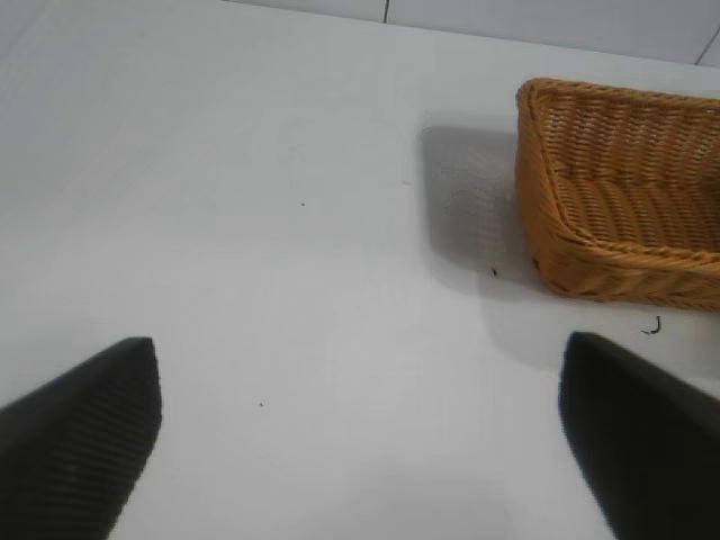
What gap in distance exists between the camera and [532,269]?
0.48 m

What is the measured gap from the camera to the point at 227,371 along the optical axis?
393mm

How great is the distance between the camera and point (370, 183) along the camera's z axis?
1.718ft

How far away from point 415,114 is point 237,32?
0.727 feet

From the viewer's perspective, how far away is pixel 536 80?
1.601ft

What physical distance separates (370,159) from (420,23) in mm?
248

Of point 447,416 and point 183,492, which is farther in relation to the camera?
point 447,416

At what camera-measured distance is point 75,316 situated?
0.40m

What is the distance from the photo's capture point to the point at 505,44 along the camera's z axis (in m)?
0.70

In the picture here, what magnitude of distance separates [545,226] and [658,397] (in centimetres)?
34.4

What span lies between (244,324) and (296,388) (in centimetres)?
6.2

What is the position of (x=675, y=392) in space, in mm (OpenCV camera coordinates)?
(49, 22, 93)

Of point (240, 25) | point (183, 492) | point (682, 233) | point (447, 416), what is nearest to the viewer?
point (183, 492)

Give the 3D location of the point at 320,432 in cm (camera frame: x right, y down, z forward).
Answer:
(-3.0, 11.5, 37.6)

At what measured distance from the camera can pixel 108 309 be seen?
0.41 metres

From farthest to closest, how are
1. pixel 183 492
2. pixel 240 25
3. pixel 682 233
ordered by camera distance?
pixel 240 25, pixel 682 233, pixel 183 492

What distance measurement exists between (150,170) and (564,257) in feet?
1.13

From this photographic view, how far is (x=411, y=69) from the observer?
0.64 metres

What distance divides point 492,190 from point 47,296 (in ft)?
1.23

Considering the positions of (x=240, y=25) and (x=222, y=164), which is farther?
(x=240, y=25)

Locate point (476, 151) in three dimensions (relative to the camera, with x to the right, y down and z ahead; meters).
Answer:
(0.107, -0.101, 0.571)

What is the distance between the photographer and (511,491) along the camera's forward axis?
0.37 metres
